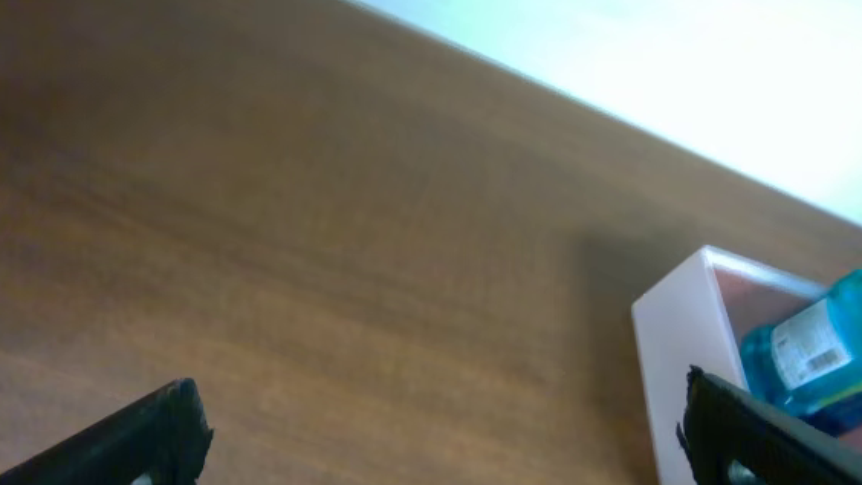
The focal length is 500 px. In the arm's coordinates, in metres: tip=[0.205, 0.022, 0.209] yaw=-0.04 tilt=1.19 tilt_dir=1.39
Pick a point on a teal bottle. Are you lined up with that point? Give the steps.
Teal bottle: pixel (850, 341)
Where the gripper would land if lowered straight down: below the image
Gap right in the image ~ 0.352 m
Gap up in the image ~ 0.136 m
Image right, in the arm's axes = (cos(yaw), sin(yaw)) = (cos(-0.04), sin(-0.04)) = (0.999, -0.040)
Image up, in the arm's axes = (-sin(yaw), cos(yaw)) = (0.040, 0.999)
Move = gap right * image right + gap up * image up = 0.352 * (0.999, -0.040) + 0.136 * (0.040, 0.999) = (0.357, 0.122) m
Target = tip + move = (0.205, 0.022) + (0.357, 0.122) = (0.562, 0.144) m
Distance to move = sqrt(0.357**2 + 0.122**2) = 0.377 m
Lined up (within 0.02 m)? 0.377 >= 0.02, so no
